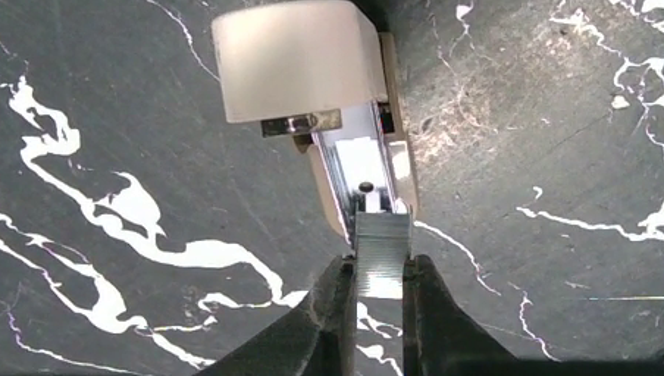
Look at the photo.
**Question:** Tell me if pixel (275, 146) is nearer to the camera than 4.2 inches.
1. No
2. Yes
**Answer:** 1.

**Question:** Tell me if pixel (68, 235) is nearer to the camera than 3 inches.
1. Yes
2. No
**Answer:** 2.

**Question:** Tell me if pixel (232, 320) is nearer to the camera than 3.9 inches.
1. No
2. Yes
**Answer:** 1.

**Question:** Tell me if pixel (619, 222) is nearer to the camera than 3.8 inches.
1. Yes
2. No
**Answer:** 2.

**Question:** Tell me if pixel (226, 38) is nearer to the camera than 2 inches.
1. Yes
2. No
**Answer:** 2.

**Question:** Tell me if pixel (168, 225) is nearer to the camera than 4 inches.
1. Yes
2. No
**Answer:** 2.

